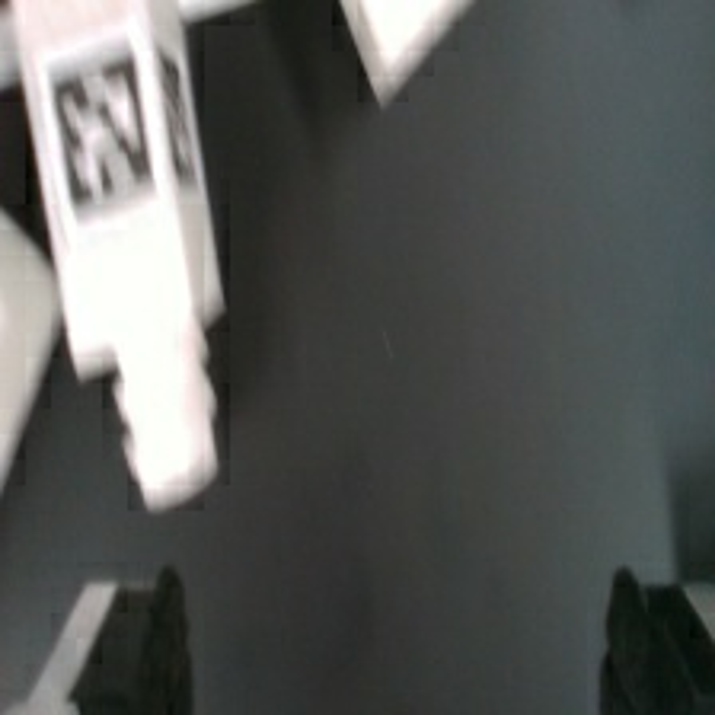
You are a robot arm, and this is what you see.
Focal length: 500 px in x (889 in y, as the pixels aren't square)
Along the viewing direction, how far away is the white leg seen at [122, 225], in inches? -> 4.8 inches.
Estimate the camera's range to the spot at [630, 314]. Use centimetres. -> 16.2 centimetres.
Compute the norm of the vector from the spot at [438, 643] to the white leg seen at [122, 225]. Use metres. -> 0.120 metres.
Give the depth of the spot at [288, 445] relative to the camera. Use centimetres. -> 15.9 centimetres.
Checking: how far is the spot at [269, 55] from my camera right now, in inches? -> 5.8 inches.
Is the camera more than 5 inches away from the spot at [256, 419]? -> Yes.
